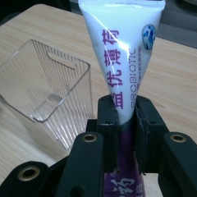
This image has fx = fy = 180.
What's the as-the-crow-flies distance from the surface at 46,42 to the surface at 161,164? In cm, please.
43.8 centimeters

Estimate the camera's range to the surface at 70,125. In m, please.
0.239 meters

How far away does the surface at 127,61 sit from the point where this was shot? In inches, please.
2.9 inches

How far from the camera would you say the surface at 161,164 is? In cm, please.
7.3 centimeters

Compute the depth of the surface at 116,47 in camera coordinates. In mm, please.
71 millimeters

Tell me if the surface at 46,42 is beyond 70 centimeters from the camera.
No

